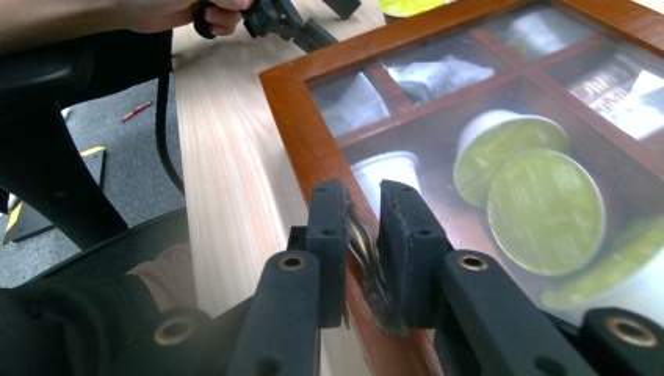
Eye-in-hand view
(1) Depth estimate for the point at (171, 285), please.
Solution: 29 centimetres.
(2) Depth estimate for the point at (185, 149), please.
Solution: 26 centimetres.
(3) Depth estimate for the point at (337, 119), please.
Solution: 18 centimetres.
(4) Depth estimate for the point at (213, 119), please.
Solution: 28 centimetres.
(5) Depth estimate for the point at (132, 306), please.
Solution: 27 centimetres.
(6) Depth estimate for the point at (60, 185), please.
Solution: 36 centimetres.
(7) How far is the point at (494, 32) away from the point at (60, 185)?
Solution: 43 centimetres.
(8) What is the direct line distance between the point at (185, 149) and the point at (132, 306)?
Solution: 13 centimetres.
